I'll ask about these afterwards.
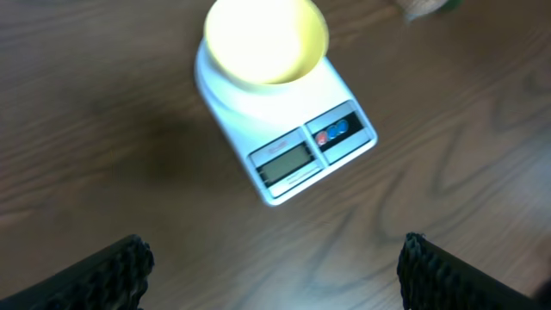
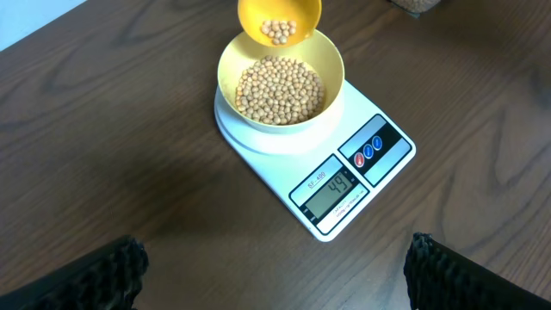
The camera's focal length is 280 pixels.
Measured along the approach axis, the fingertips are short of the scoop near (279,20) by 0.186m.
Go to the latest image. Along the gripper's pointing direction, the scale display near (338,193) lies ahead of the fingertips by 0.170m.
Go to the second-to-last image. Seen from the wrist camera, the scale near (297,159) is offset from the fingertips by 0.021m right.
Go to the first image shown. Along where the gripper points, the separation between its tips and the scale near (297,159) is 0.202m.
